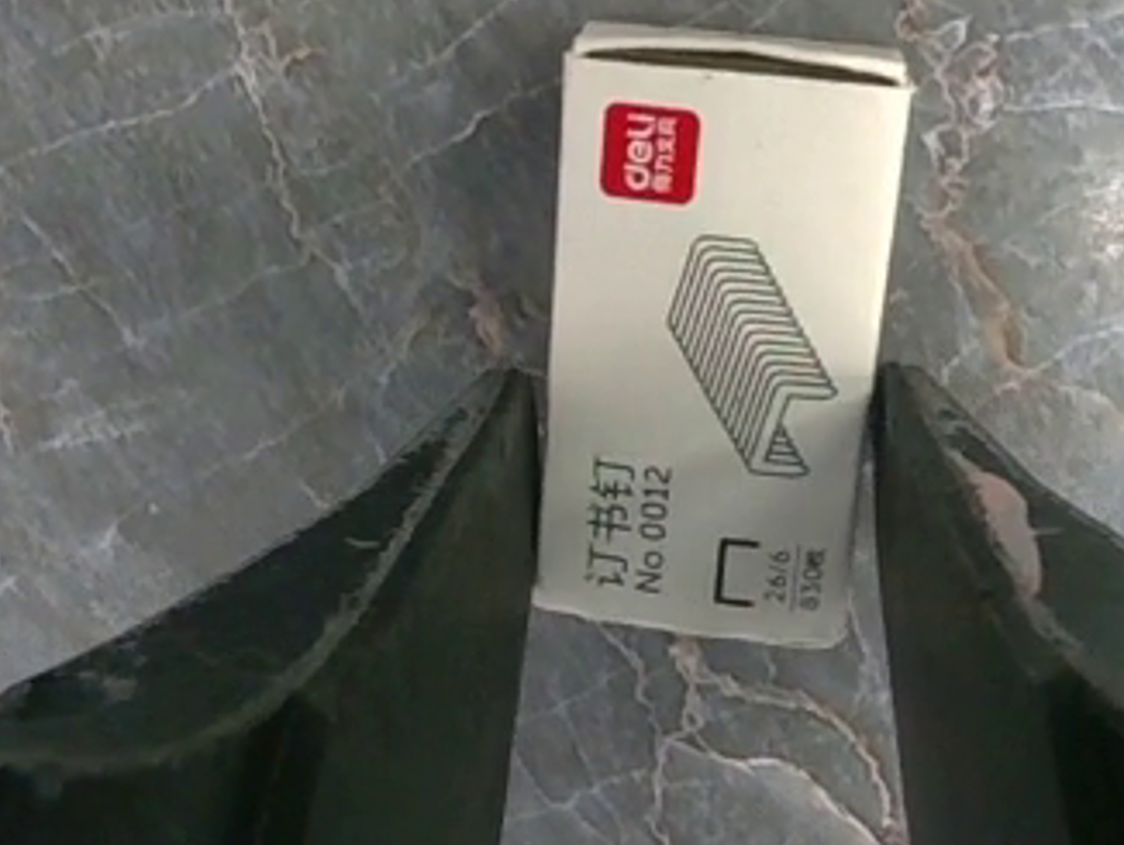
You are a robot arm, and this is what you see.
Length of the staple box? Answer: roughly 2.2 inches
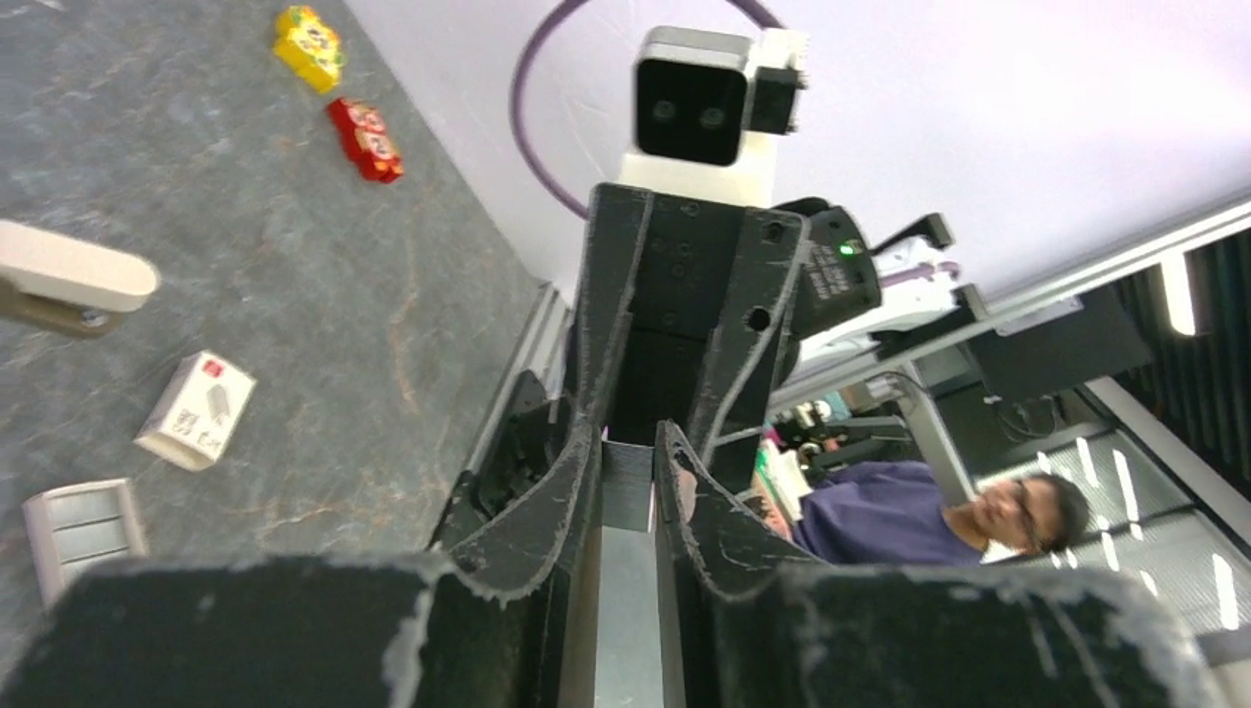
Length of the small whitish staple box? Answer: roughly 2.2 inches
